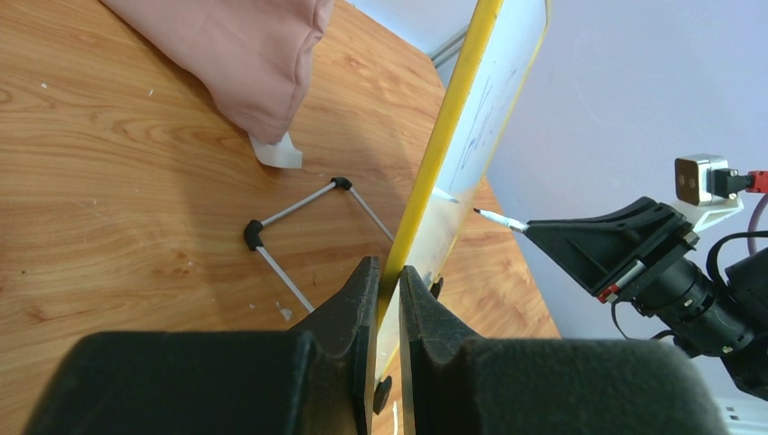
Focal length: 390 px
1. The marker @ (513, 224) must be brought in line with the gripper. Does it move left or right in the image?
left
2. In this photo, is the gripper on the left or the right side of the whiteboard @ (427, 210)?
left
3. If the robot picked up the whiteboard @ (427, 210) and set it down at the marker @ (513, 224), would the object move farther from the camera or closer to the camera?
farther
